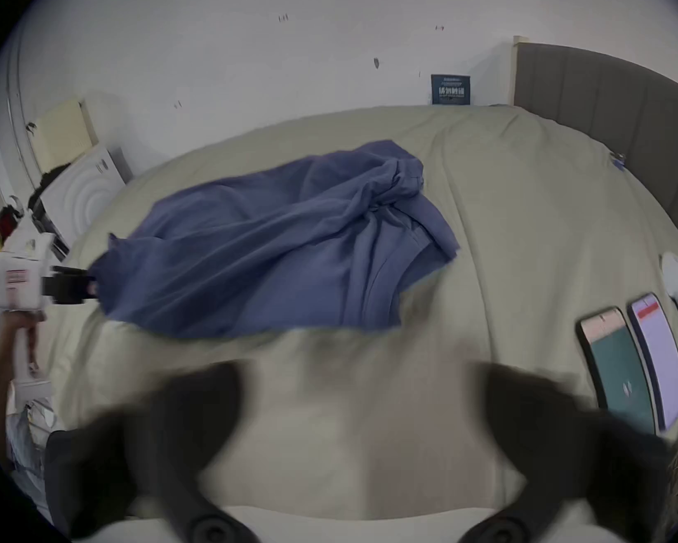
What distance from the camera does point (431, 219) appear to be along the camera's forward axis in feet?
0.799

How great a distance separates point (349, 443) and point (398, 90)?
1087 mm

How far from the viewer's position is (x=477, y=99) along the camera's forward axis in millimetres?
705

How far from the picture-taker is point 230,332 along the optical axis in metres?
0.226

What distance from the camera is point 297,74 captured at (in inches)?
28.69

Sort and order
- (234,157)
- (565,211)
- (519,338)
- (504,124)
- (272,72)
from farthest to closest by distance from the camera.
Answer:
(272,72) → (234,157) → (504,124) → (565,211) → (519,338)

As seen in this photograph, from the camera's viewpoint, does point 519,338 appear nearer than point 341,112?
Yes

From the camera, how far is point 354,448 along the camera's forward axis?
0.134 metres

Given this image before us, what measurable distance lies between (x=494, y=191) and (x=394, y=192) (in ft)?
0.496

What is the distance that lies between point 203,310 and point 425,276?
0.779 ft

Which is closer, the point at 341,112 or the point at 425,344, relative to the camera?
the point at 425,344

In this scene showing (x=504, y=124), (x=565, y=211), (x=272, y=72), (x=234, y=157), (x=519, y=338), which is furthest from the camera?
(x=272, y=72)

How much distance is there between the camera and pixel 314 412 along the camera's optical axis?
15.8 cm

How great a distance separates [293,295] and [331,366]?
0.076 m

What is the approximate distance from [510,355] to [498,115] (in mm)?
712

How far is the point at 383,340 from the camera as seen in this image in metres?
0.183

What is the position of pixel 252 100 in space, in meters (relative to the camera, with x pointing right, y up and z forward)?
(-0.407, 0.749, 0.815)

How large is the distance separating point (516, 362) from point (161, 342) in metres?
0.379

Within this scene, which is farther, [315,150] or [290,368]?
[315,150]

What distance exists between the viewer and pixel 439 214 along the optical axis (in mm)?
249

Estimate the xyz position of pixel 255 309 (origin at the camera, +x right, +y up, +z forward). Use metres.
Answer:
(-0.082, -0.037, 0.220)

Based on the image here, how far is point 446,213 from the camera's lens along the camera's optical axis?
257mm

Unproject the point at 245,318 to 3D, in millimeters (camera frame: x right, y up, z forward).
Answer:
(-93, -47, 220)
